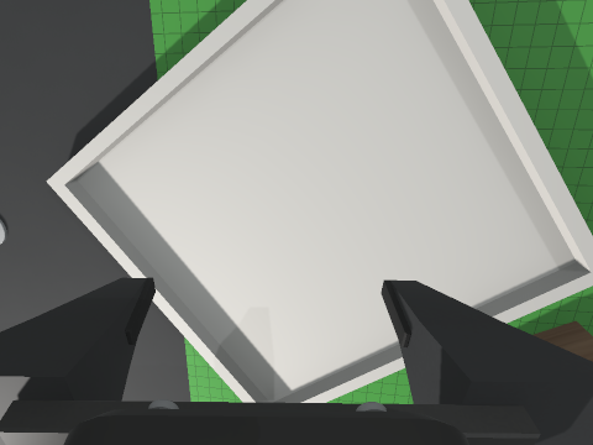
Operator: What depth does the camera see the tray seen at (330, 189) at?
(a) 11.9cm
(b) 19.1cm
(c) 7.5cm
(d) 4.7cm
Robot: b
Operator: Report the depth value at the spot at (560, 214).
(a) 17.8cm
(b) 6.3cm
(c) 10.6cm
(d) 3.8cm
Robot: a
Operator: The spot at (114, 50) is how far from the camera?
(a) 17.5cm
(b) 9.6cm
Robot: a
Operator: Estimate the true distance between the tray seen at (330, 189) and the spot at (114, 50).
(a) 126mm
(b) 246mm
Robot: a
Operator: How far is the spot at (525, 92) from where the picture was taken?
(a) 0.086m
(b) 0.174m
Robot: b
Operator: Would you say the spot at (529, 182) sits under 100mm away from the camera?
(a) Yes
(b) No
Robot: b
